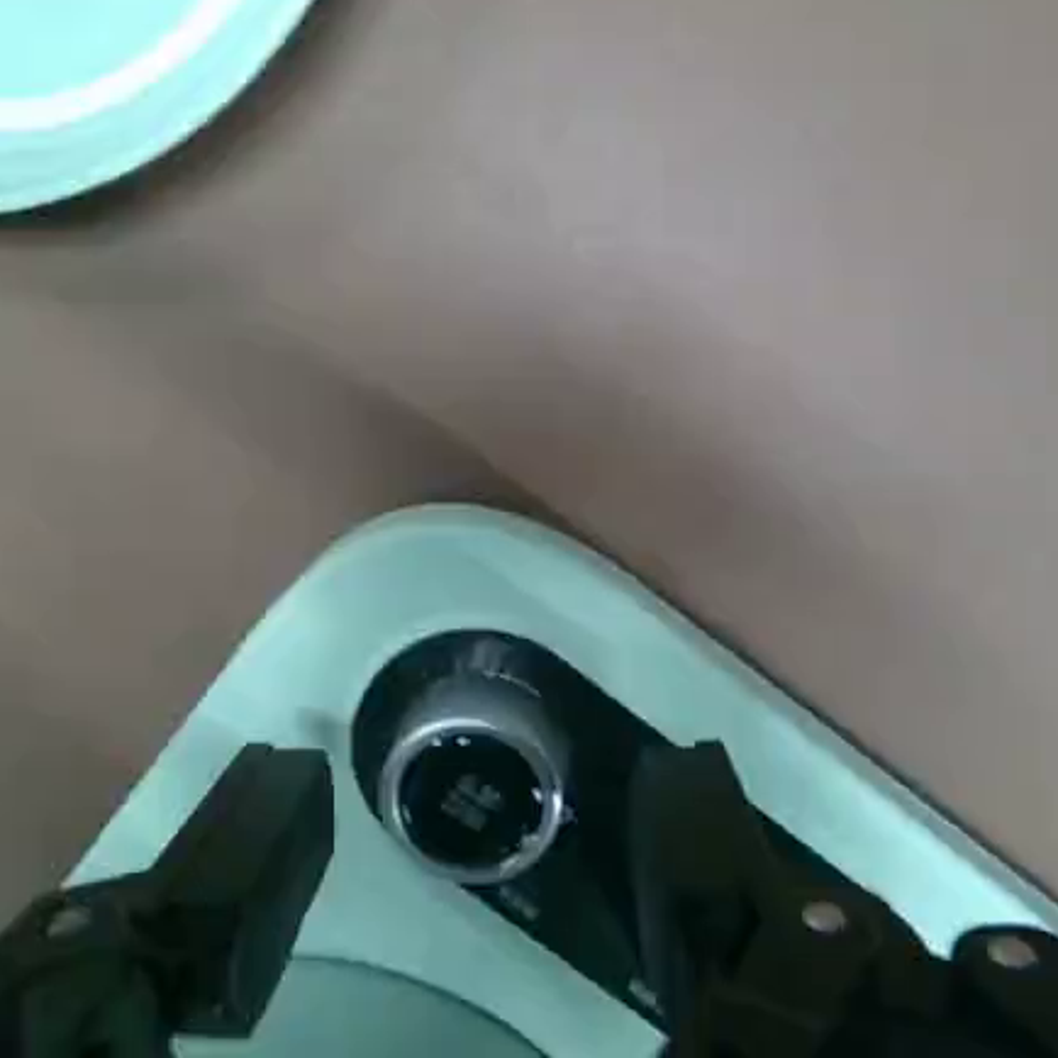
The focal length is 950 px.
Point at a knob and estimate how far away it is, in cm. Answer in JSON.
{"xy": [471, 788], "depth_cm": 16.6}
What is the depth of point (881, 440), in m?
0.227
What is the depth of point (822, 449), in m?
0.228
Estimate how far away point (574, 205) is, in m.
0.221
